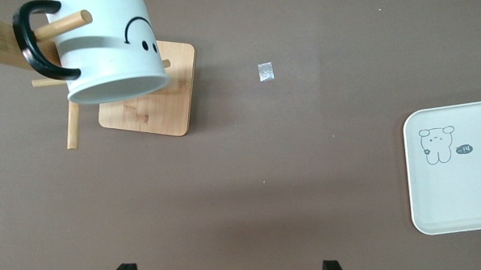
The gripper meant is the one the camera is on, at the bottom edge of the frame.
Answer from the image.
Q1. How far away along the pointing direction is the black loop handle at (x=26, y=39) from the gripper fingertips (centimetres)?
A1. Approx. 7.1 cm.

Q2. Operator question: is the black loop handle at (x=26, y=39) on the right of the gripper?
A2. No

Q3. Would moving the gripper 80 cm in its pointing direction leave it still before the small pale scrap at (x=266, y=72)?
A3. No

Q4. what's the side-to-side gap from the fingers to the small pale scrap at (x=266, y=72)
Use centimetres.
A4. About 3.5 cm right.

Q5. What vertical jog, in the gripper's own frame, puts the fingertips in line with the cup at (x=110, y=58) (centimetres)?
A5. It's 12.9 cm up in the gripper's frame.

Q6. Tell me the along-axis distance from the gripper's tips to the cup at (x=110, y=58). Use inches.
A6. 3.9 in more.

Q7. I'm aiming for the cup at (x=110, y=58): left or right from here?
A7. I'd say left.

